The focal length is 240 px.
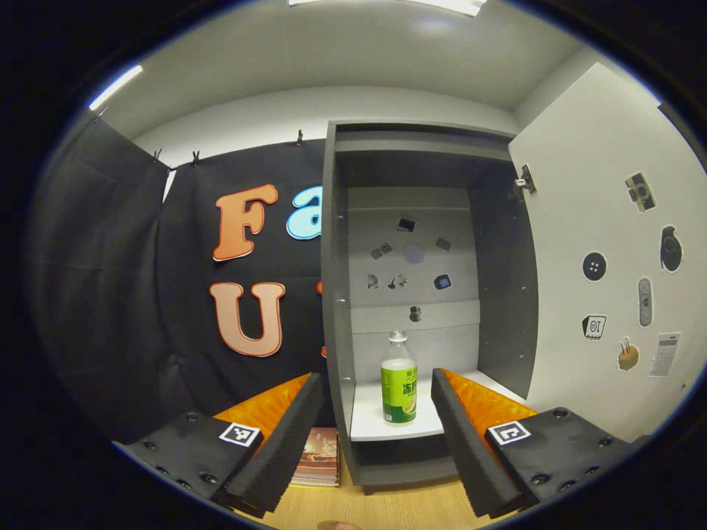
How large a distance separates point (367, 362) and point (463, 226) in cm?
51.9

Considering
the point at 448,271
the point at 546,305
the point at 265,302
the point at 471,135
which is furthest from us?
the point at 265,302

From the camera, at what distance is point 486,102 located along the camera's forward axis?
1.377 m

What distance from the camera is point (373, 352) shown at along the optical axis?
0.588m

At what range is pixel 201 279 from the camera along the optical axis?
844 millimetres

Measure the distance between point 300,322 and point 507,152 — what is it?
825 mm

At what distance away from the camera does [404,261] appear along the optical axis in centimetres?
62.6

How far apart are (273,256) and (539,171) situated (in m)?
0.832

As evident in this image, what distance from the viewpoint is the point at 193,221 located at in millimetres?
880

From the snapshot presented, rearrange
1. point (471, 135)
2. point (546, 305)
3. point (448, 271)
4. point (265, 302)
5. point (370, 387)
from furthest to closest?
point (265, 302) > point (448, 271) > point (370, 387) > point (471, 135) > point (546, 305)

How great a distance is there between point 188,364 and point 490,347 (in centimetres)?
117.5

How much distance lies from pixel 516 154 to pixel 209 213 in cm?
109.8

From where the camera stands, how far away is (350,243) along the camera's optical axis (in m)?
0.646

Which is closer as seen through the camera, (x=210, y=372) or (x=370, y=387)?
(x=370, y=387)

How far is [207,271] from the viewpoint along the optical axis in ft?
2.768

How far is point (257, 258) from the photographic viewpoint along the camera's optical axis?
0.833 metres

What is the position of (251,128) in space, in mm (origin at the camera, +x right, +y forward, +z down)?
(-683, 1176, -991)

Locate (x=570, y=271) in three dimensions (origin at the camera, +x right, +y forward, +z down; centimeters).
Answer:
(31.9, 23.9, 1.0)

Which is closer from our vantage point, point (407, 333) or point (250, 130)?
point (407, 333)

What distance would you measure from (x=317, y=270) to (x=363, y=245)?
233 millimetres

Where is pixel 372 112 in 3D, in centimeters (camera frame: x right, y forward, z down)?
(9.6, 129.2, -117.8)

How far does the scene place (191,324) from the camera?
82.9 centimetres

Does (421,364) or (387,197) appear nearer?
(421,364)
